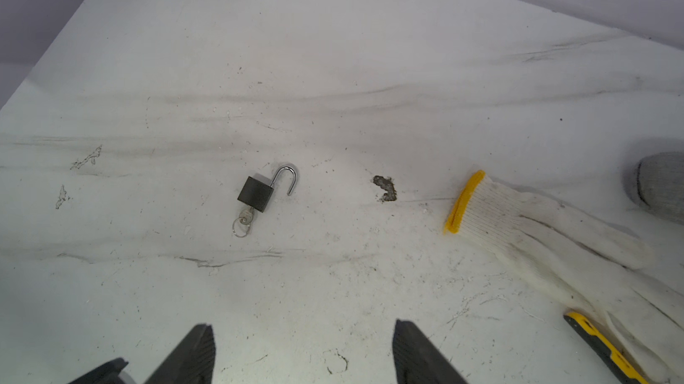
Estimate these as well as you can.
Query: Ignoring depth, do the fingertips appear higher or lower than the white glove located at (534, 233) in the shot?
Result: lower
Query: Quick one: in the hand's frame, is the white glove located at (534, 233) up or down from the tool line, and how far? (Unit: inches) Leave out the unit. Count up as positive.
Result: -3.0
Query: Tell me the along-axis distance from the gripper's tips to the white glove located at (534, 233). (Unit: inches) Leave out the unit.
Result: 5.9
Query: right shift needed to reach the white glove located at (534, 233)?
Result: yes
